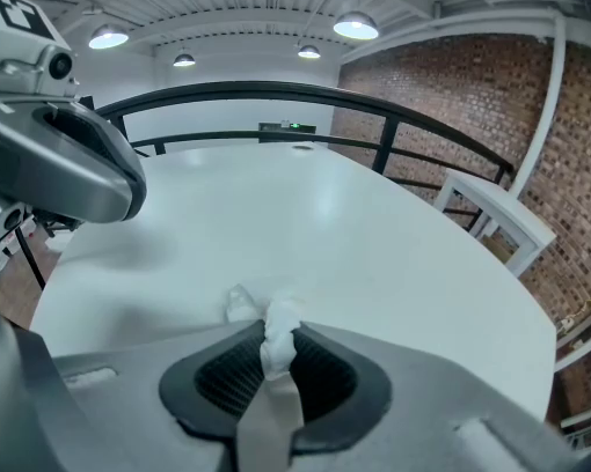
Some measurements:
Seen from the camera, of the tissue @ x=279, y=324 and the spot at x=413, y=162 the further one is the spot at x=413, y=162.
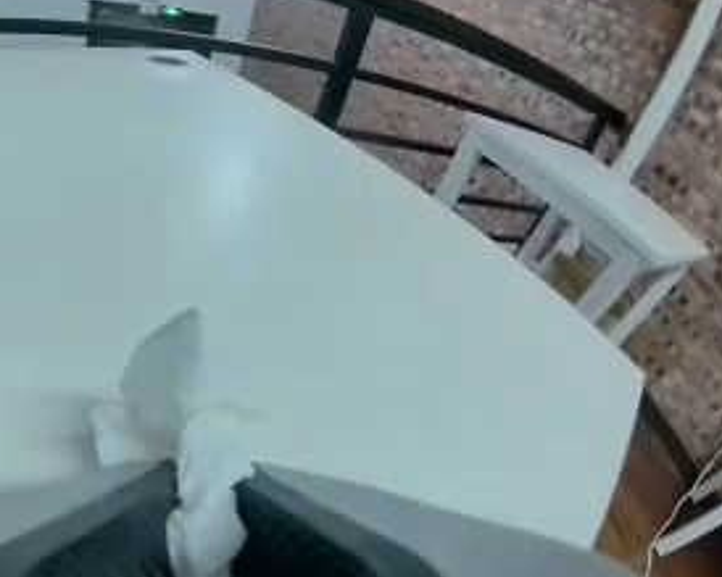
Seen from the camera, of the spot at x=177, y=288 and the spot at x=188, y=82 the further one is the spot at x=188, y=82.
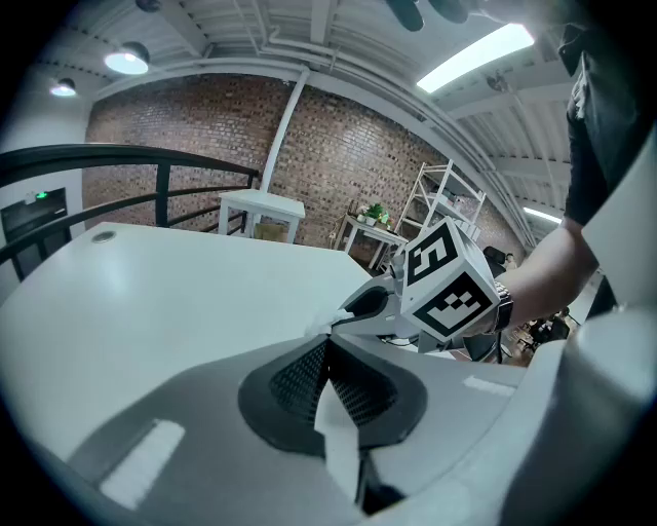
Seen from the camera, of the spot at x=326, y=132 and the small white side table @ x=262, y=211 the further one is the spot at x=326, y=132.
